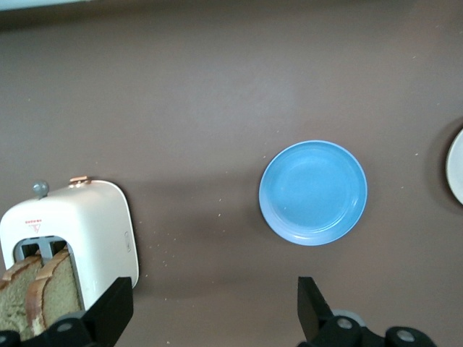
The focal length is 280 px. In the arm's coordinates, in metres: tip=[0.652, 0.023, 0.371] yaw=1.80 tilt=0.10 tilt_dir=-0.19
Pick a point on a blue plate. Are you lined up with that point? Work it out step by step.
Blue plate: pixel (312, 191)
Spot straight below the gripper: (236, 174)
Offset right in the picture ≈ 0.145 m
Offset up in the picture ≈ -0.036 m
Picture right, in the arm's axes = (cos(yaw), sin(yaw)) = (cos(1.80), sin(1.80)) = (-0.227, 0.974)
Picture up, in the arm's axes = (-sin(yaw), cos(yaw)) = (-0.974, -0.227)
Move = offset right * picture right + offset up * picture up = 0.145 * (-0.227, 0.974) + (-0.036) * (-0.974, -0.227) = (0.002, 0.149) m
Goal = tip + move = (0.652, 0.023) + (0.002, 0.149) = (0.654, 0.172) m
Distance to move = sqrt(0.002^2 + 0.149^2) = 0.149 m
Lined up (within 0.02 m)? 0.149 >= 0.02, so no
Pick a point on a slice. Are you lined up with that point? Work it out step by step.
Slice: pixel (52, 296)
Spot straight below the gripper: (236, 174)
Offset right in the picture ≈ -0.230 m
Offset up in the picture ≈ -0.118 m
Picture right, in the arm's axes = (cos(yaw), sin(yaw)) = (cos(1.80), sin(1.80)) = (-0.227, 0.974)
Picture up, in the arm's axes = (-sin(yaw), cos(yaw)) = (-0.974, -0.227)
Move = offset right * picture right + offset up * picture up = -0.230 * (-0.227, 0.974) + (-0.118) * (-0.974, -0.227) = (0.167, -0.197) m
Goal = tip + move = (0.652, 0.023) + (0.167, -0.197) = (0.819, -0.174) m
Distance to move = sqrt(0.167^2 + (-0.197)^2) = 0.258 m
Lined up (within 0.02 m)? 0.258 >= 0.02, so no
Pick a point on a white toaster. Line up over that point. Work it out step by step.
White toaster: pixel (84, 216)
Spot straight below the gripper: (236, 174)
Offset right in the picture ≈ -0.216 m
Offset up in the picture ≈ -0.034 m
Picture right, in the arm's axes = (cos(yaw), sin(yaw)) = (cos(1.80), sin(1.80)) = (-0.227, 0.974)
Picture up, in the arm's axes = (-sin(yaw), cos(yaw)) = (-0.974, -0.227)
Move = offset right * picture right + offset up * picture up = -0.216 * (-0.227, 0.974) + (-0.034) * (-0.974, -0.227) = (0.082, -0.203) m
Goal = tip + move = (0.652, 0.023) + (0.082, -0.203) = (0.734, -0.180) m
Distance to move = sqrt(0.082^2 + (-0.203)^2) = 0.219 m
Already lined up (within 0.02 m)? 0.219 >= 0.02, so no
